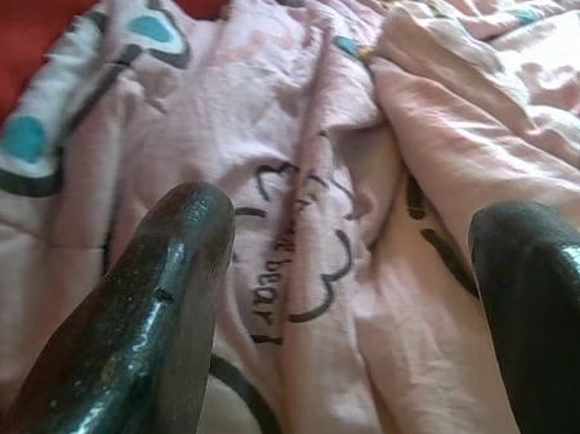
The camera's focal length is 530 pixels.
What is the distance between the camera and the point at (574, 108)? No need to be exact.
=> The point at (574, 108) is at a depth of 347 mm.
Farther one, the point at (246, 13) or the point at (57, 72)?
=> Between the point at (246, 13) and the point at (57, 72), the object deeper in the scene is the point at (246, 13).
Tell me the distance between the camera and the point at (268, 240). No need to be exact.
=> The photo places the point at (268, 240) at a depth of 296 mm.
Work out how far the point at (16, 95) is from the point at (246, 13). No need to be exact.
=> Straight-line distance, the point at (16, 95) to the point at (246, 13): 205 mm.
